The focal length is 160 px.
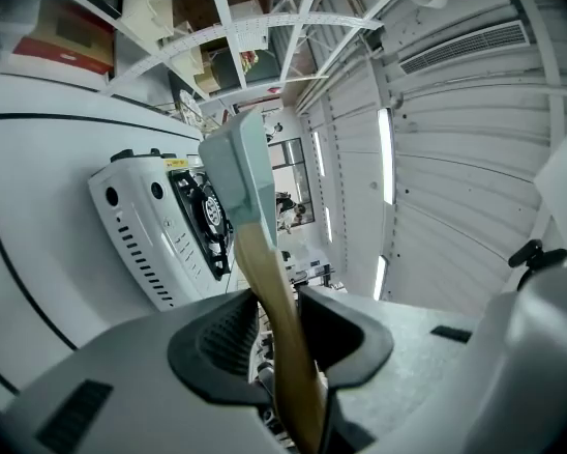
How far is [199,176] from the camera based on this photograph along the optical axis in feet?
1.01

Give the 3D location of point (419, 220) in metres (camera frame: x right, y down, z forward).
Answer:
(1.926, -0.060, 1.804)

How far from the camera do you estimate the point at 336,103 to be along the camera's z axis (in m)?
2.84

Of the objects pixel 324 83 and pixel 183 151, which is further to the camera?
pixel 324 83

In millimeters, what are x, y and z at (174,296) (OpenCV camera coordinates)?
(-153, 102, 185)

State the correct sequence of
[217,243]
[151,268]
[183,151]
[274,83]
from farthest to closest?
[274,83], [183,151], [217,243], [151,268]

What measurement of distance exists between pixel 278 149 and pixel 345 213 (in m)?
2.67

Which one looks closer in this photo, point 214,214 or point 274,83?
point 214,214

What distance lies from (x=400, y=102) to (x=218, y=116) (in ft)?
8.26

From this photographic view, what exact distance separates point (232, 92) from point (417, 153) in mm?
2371

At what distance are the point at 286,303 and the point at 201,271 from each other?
0.665ft

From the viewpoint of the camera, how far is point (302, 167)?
4.46m

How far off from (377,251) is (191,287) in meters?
3.66

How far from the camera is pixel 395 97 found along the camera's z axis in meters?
1.09

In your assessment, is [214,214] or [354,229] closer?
[214,214]

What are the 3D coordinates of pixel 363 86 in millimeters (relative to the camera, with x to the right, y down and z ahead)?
(1384, -2341, 1864)

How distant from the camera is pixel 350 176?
137.34 inches

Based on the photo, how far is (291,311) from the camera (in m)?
0.09

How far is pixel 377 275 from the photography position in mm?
2641

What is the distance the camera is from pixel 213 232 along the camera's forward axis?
30.4 cm

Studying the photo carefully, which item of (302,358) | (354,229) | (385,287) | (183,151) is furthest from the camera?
(354,229)

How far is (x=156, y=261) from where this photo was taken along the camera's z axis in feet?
0.52

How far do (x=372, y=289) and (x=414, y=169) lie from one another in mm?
3043
